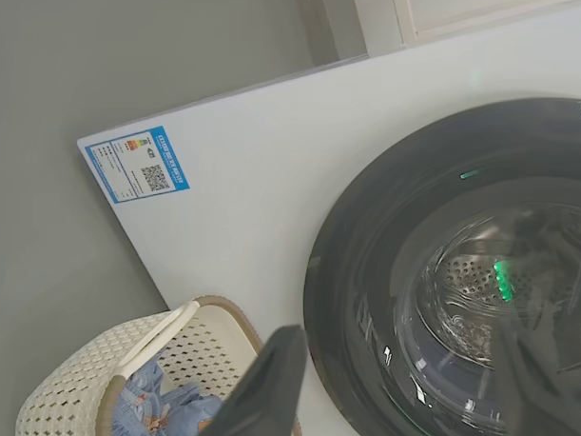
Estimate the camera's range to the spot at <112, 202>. 58.7 cm
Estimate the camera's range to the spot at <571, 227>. 44.2 cm
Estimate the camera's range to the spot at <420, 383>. 54.5 cm
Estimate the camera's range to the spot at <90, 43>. 64.8 cm
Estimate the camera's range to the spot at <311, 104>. 45.1 cm
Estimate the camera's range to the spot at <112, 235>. 61.5 cm
